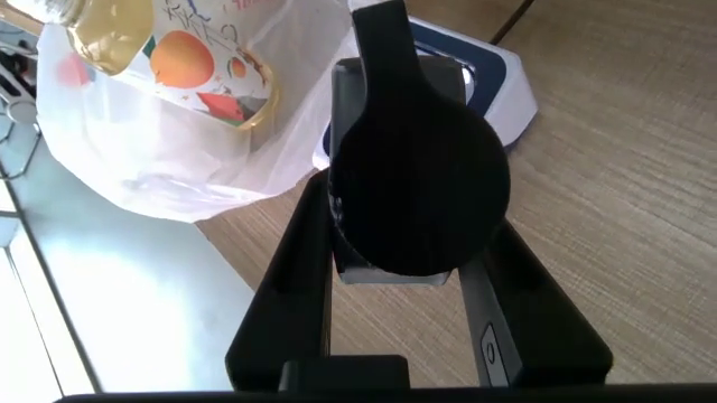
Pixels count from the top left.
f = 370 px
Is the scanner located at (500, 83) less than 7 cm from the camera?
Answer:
no
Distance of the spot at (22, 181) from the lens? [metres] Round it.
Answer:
~2.36 m
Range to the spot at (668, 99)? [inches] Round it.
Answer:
~7 in
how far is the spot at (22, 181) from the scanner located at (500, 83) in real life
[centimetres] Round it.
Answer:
~315 cm
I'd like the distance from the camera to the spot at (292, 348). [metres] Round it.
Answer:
~0.07 m
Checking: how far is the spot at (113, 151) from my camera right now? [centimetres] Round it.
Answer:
~29 cm
